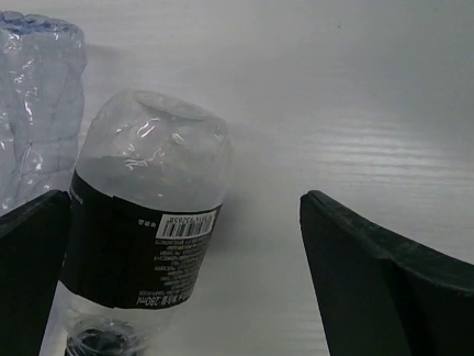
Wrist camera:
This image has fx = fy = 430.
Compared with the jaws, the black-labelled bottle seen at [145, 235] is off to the left.
